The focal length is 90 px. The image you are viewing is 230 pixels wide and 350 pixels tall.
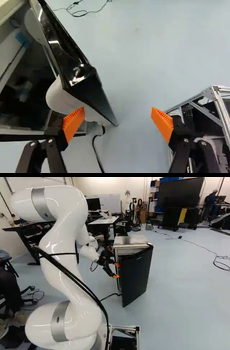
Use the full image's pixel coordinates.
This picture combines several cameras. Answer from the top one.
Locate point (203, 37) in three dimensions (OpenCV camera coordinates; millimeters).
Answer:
(1389, -856, 1347)

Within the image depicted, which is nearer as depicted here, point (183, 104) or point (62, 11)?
point (183, 104)

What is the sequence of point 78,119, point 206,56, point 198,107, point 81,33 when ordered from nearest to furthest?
point 78,119 → point 198,107 → point 206,56 → point 81,33

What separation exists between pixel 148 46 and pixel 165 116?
1.394 metres

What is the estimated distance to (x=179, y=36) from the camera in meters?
1.379

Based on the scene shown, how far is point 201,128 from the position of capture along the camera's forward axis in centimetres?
44.7

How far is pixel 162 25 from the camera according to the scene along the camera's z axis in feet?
5.005

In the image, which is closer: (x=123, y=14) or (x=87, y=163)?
(x=87, y=163)

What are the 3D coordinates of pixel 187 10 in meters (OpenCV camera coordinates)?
(1.482, -1.714, 1.758)

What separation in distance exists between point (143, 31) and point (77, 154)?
1886 mm

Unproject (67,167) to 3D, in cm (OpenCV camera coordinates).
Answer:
(-39.3, 59.3, 64.4)

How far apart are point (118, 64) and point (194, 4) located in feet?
8.294

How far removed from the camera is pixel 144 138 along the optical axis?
0.742 metres

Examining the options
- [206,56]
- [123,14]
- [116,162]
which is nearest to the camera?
[116,162]

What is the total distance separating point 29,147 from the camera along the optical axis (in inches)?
3.64

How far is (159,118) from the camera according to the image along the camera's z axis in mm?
149

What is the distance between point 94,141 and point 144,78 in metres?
0.843

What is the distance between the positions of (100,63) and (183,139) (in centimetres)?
118.6

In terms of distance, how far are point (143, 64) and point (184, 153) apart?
3.764 ft

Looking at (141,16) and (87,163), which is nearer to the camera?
(87,163)

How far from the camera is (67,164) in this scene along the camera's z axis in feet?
2.147

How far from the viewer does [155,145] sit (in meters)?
0.717

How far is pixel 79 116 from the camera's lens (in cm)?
15.7
